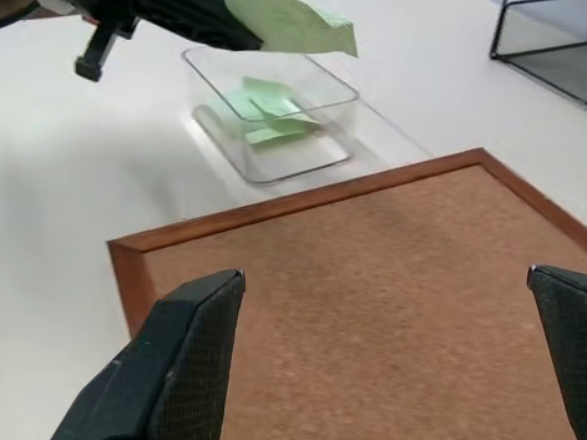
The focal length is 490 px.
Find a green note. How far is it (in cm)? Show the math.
Pixel: (286, 21)
Edges: (228, 7), (357, 50)
Apparent size = sqrt((357 - 228)^2 + (50 - 7)^2) = 136 px
Real size ≈ 8.1 cm
Distance from the camera = focal length * real size / apparent size = 490 * 8.1 / 136 = 29.2 cm
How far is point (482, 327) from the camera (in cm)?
26.3
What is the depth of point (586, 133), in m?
0.457
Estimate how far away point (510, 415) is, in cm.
22.4
